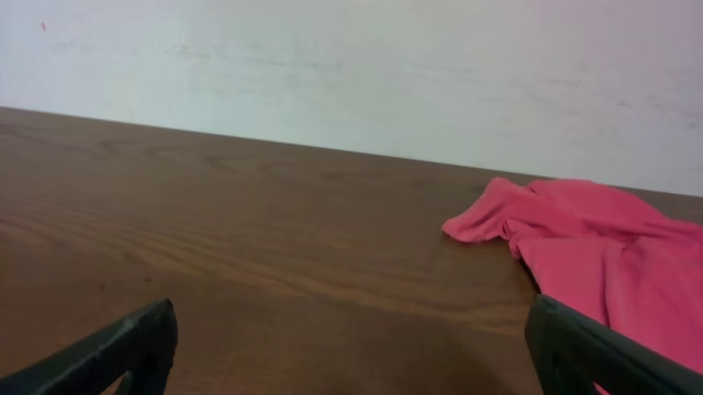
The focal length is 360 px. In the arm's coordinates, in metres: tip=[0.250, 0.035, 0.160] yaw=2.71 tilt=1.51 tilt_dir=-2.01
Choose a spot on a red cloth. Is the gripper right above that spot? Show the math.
Red cloth: pixel (611, 256)
Going straight down, the gripper lands: below the image
Offset right in the image ≈ 0.253 m
Offset up in the image ≈ 0.201 m
Image right, in the arm's axes = (cos(yaw), sin(yaw)) = (cos(2.71), sin(2.71)) = (-0.908, 0.418)
Image up, in the arm's axes = (-sin(yaw), cos(yaw)) = (-0.418, -0.908)
Move = offset right × image right + offset up × image up = 0.253 × (-0.908, 0.418) + 0.201 × (-0.418, -0.908) = (-0.314, -0.077) m
Target = tip + move = (0.250, 0.035) + (-0.314, -0.077) = (-0.064, -0.042) m
Length of the move = √((-0.314)² + (-0.077)²) = 0.323 m
Lined up (within 0.02 m)? 0.323 ≥ 0.02, so no
